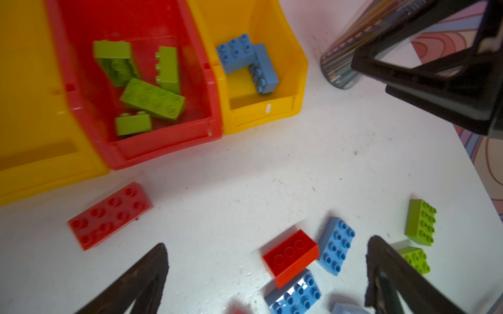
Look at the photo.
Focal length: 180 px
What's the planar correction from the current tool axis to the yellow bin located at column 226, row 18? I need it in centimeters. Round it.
The alignment correction needed for the yellow bin located at column 226, row 18 in gripper coordinates is 4 centimeters to the left and 14 centimeters up.
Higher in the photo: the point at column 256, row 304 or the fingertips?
In the photo, the fingertips appear higher than the point at column 256, row 304.
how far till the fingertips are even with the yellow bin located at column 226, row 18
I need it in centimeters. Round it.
Approx. 27 centimeters.
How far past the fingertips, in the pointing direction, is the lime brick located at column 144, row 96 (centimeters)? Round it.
The lime brick located at column 144, row 96 is 15 centimeters ahead.
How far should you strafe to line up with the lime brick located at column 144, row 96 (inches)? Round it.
5 inches to the left to line up with the lime brick located at column 144, row 96.
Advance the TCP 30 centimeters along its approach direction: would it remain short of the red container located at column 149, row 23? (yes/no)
No.
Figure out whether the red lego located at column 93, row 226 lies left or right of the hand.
Left, no doubt.
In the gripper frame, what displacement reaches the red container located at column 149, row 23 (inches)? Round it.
In the end effector's own frame, reaching the red container located at column 149, row 23 takes a move of 5 inches to the left, 5 inches up and 9 inches forward.
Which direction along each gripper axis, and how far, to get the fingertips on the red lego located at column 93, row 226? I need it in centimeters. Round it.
The hand-frame displacement from the fingertips to the red lego located at column 93, row 226 is 15 centimeters to the left, 5 centimeters down and 6 centimeters forward.
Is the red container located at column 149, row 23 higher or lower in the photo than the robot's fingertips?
In the photo, the red container located at column 149, row 23 appears higher than the robot's fingertips.
